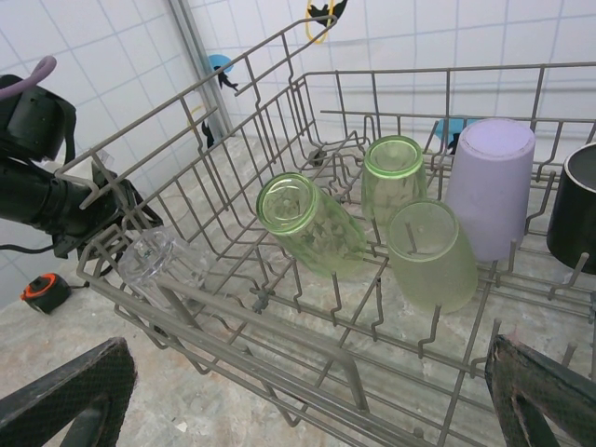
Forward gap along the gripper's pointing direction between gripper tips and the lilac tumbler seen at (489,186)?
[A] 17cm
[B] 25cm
B
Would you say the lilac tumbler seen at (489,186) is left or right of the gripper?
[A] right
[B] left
A
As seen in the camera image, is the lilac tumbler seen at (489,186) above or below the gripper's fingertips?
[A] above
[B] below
A
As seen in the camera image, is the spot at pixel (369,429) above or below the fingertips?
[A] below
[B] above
A
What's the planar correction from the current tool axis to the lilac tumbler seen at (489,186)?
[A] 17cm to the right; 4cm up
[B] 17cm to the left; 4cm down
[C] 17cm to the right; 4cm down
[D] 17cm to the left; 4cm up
C
